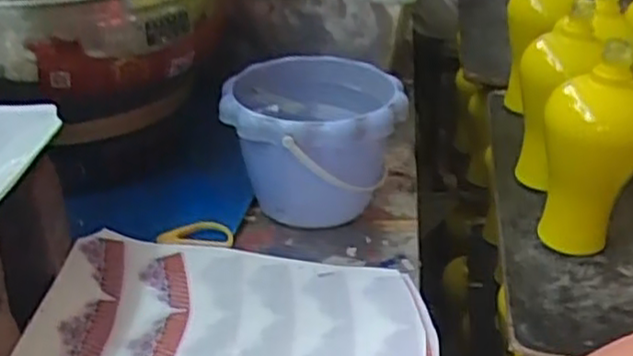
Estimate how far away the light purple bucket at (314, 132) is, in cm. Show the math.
Edge pixels: (218, 110), (409, 110)
Real size ~ 16.9 cm
Size in pixels = 409 - 218 = 191 px
Focal length ~ 730 px
Distance = focal length * real size / size in pixels = 730 * 16.9 / 191 = 64.6 cm
